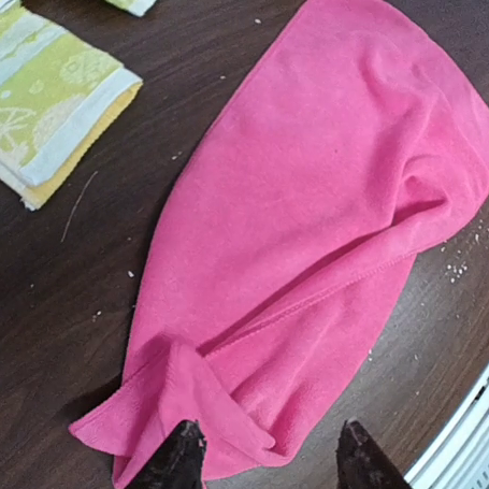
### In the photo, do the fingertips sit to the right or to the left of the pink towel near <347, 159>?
left

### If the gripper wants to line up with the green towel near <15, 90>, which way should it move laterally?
left

